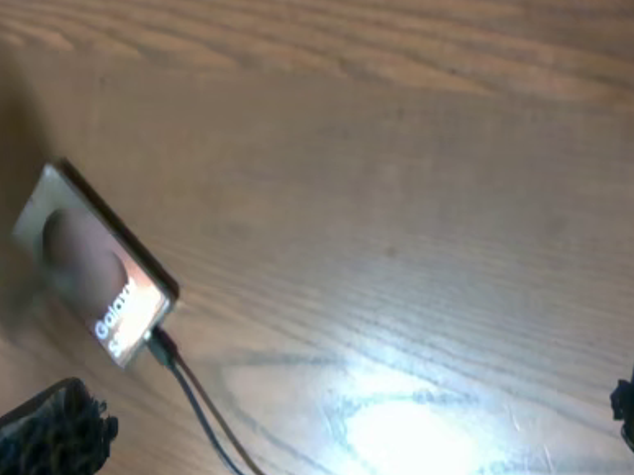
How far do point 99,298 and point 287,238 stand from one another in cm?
17.4

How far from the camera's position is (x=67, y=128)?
44.5 cm

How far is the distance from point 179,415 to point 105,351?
0.082 m

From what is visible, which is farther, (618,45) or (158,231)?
(158,231)

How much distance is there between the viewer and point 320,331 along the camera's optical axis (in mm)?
355

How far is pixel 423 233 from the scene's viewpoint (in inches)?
12.81

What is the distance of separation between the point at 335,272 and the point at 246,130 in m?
0.119

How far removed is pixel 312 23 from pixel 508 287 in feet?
0.702

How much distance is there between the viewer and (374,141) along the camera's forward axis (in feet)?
1.109

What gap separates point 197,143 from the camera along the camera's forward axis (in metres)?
0.393

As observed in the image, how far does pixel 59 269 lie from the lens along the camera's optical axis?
1.473ft

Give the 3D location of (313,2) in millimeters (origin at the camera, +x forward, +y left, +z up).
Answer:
(353, 2, 159)

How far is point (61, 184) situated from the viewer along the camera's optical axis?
44.3 centimetres

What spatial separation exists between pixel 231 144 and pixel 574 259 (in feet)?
0.778

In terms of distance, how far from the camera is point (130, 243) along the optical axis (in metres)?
0.420

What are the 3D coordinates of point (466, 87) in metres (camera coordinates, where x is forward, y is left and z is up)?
(0.314, -0.090, 0.091)

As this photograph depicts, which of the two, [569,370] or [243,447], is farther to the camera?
[243,447]

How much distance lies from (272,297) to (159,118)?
0.536 feet

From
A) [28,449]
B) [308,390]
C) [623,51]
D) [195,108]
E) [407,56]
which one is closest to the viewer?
[28,449]

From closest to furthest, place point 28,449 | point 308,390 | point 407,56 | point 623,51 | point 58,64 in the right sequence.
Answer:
point 28,449 < point 623,51 < point 407,56 < point 308,390 < point 58,64

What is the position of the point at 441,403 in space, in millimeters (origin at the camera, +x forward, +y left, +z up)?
(323, -76, -100)

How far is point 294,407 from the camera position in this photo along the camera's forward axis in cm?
36.4
